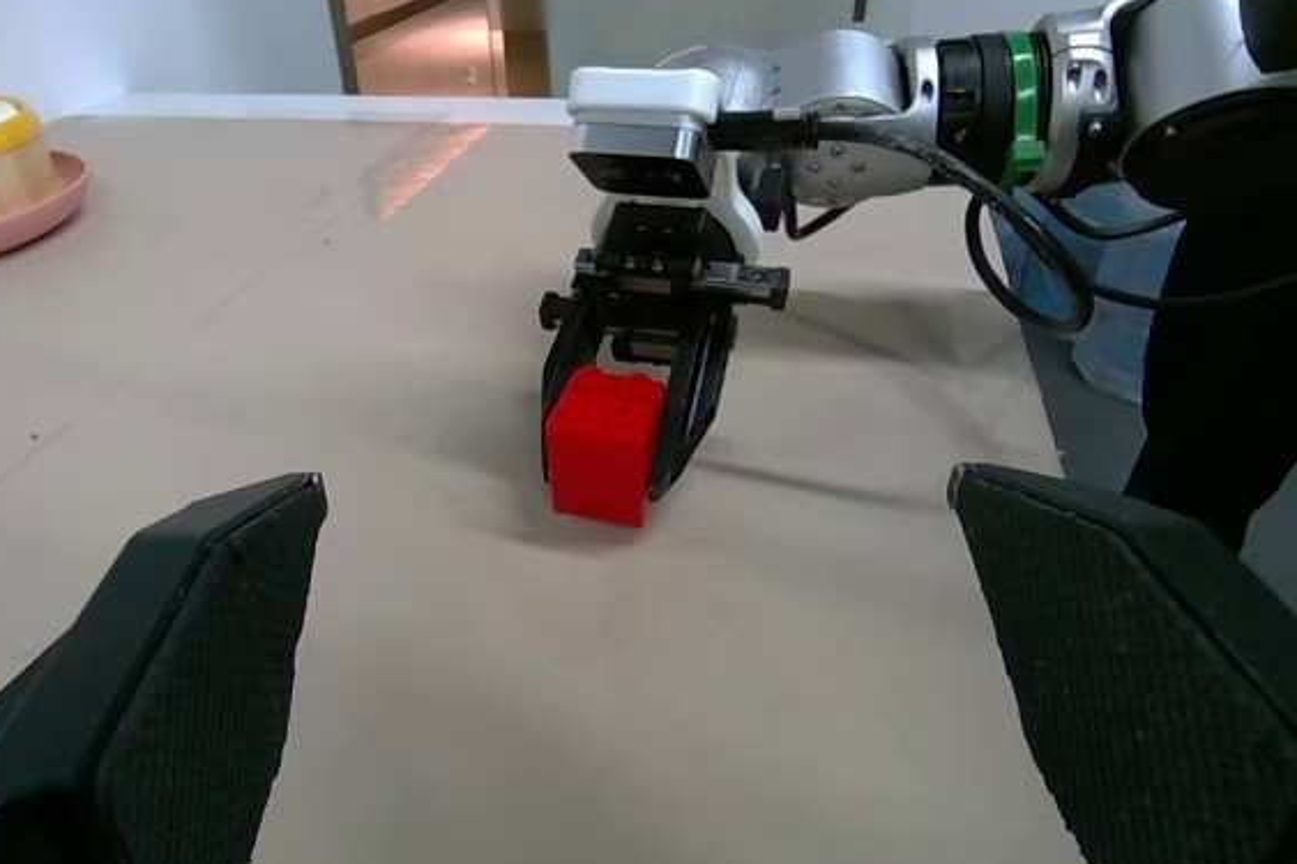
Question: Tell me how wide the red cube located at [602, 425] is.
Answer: about 1.3 inches

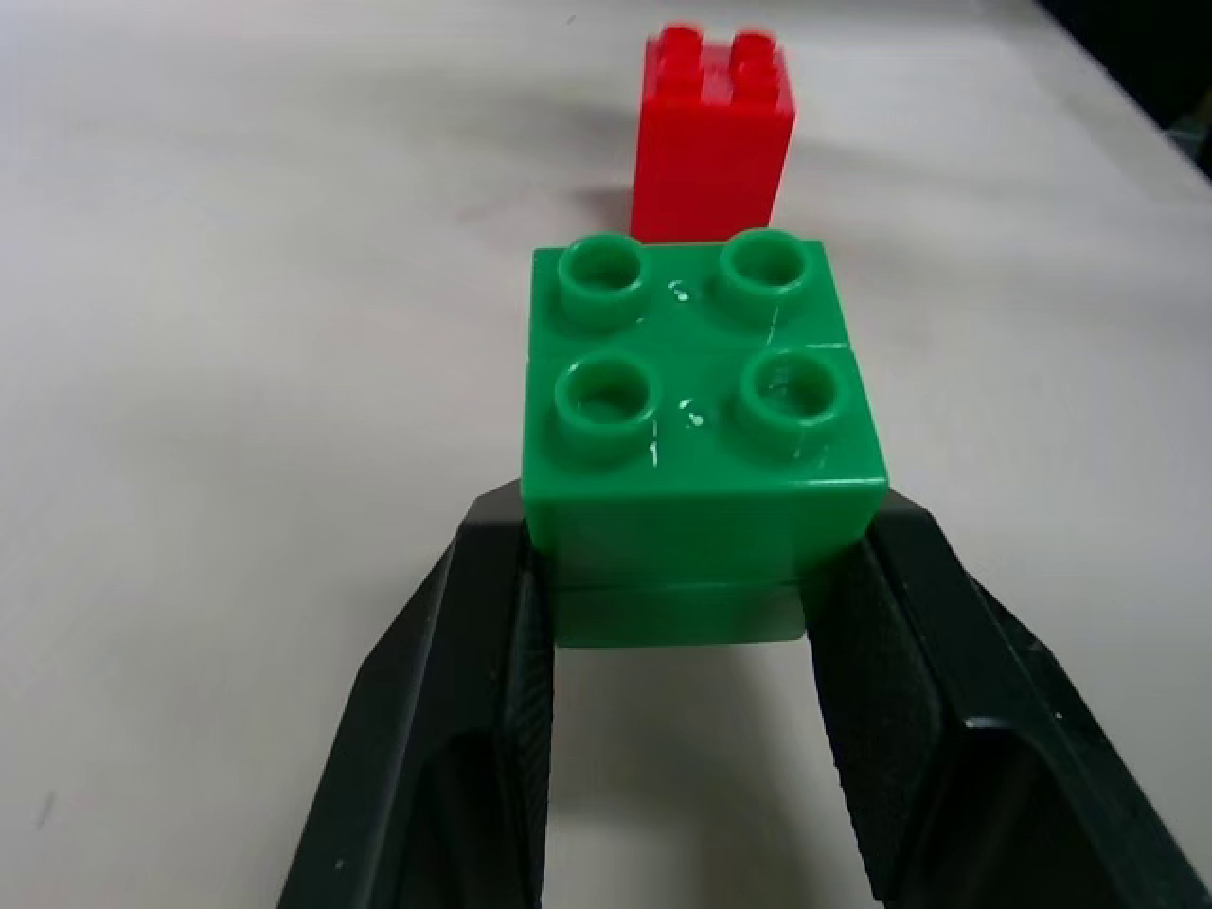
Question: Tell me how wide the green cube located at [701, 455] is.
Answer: about 1.3 inches

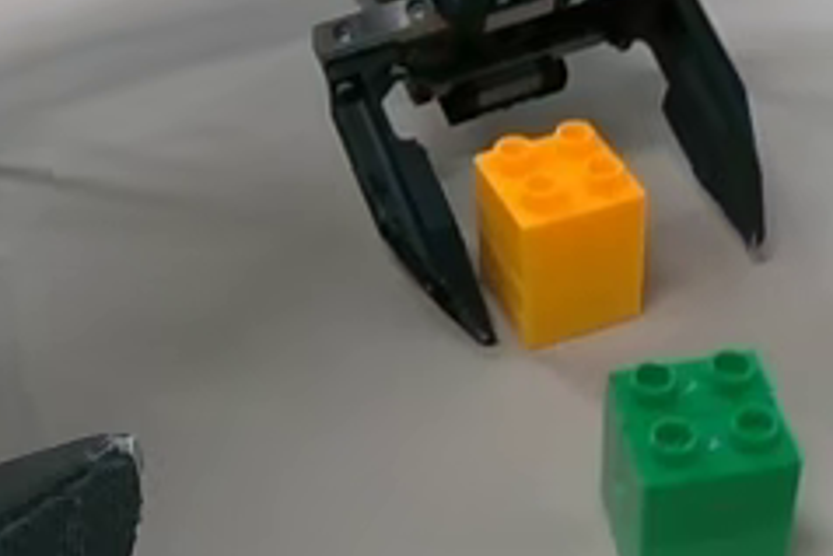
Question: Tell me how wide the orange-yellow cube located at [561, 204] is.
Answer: about 1.5 inches

